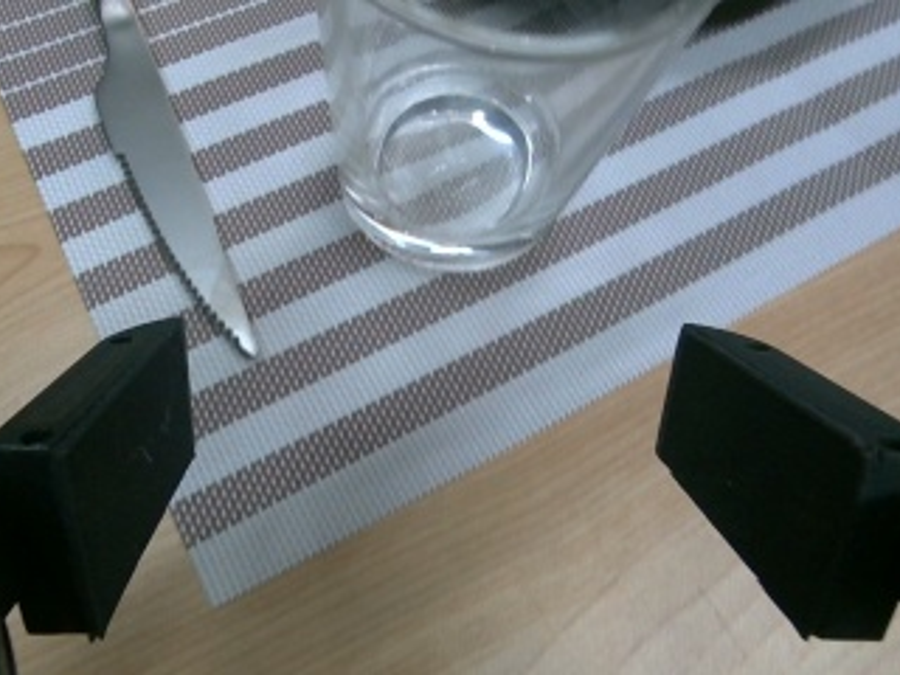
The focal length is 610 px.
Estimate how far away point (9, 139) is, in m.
0.179
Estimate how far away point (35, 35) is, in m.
0.192
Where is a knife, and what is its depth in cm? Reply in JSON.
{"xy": [161, 181], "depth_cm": 17.2}
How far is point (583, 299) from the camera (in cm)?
16.6
